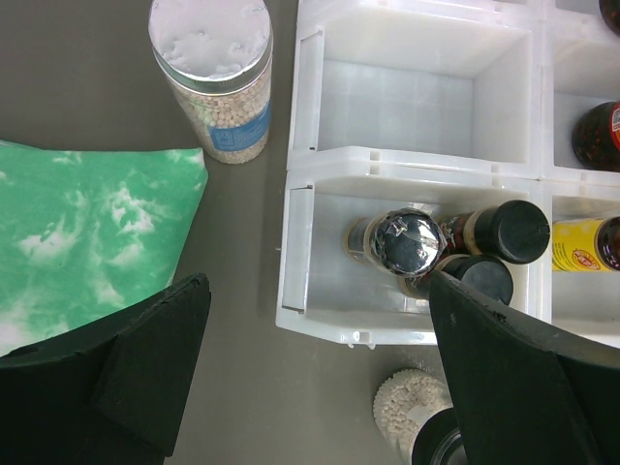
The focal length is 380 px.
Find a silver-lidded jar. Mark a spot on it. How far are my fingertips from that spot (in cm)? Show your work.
Where the fingertips would meet: pixel (317, 281), depth ≈ 14.9 cm
Silver-lidded jar: pixel (211, 44), depth ≈ 17.4 cm
Ahead = object depth - fingertip depth = 17.4 - 14.9 = 2.5 cm
Right of the fingertips ≈ -4.9 cm
Down from the fingertips ≈ -10.7 cm
Distance = √(ahead² + right² + down²) = √(2.5² + (-4.9)² + (-10.7)²) = 12.0 cm
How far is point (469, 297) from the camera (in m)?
0.112
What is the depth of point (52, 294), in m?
0.272
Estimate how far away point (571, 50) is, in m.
0.296
